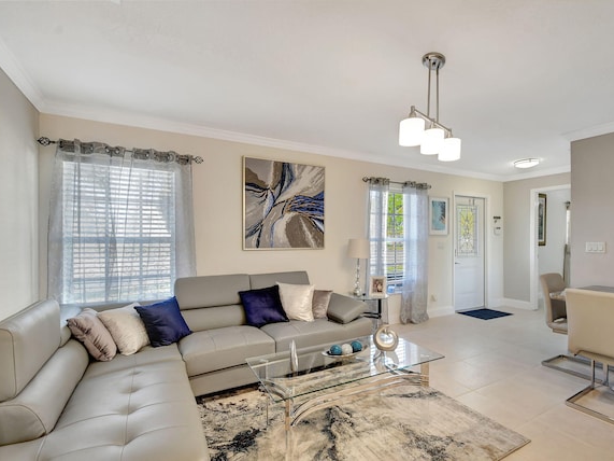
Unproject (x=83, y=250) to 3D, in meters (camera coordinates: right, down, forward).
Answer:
(-2.06, 0.18, 2.95)

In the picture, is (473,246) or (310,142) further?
(473,246)

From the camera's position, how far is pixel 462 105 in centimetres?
276

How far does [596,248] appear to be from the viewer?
3.31 metres

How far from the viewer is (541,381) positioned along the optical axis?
280 centimetres

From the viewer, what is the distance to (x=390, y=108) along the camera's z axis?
9.43 ft

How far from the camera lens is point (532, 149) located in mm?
4074

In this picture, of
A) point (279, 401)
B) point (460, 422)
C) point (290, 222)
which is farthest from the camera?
point (290, 222)

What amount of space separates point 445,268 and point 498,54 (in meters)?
3.95

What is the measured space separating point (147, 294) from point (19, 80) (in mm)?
1994

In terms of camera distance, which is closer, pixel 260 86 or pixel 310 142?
pixel 260 86

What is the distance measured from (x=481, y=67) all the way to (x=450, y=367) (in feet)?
8.89

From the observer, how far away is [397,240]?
481cm

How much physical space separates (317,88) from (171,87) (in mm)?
1182

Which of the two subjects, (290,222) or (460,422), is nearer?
(460,422)

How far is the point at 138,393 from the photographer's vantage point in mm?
1790

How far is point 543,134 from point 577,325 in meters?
2.19

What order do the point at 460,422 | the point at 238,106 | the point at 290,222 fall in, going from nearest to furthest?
the point at 460,422 < the point at 238,106 < the point at 290,222

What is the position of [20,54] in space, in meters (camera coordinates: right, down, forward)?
(-1.90, -1.17, 2.14)

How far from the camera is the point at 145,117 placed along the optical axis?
319 cm

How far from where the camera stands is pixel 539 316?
5093 millimetres

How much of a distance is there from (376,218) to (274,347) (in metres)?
2.56

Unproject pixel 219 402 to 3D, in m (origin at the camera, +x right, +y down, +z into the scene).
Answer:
(-0.69, 1.36, 2.51)
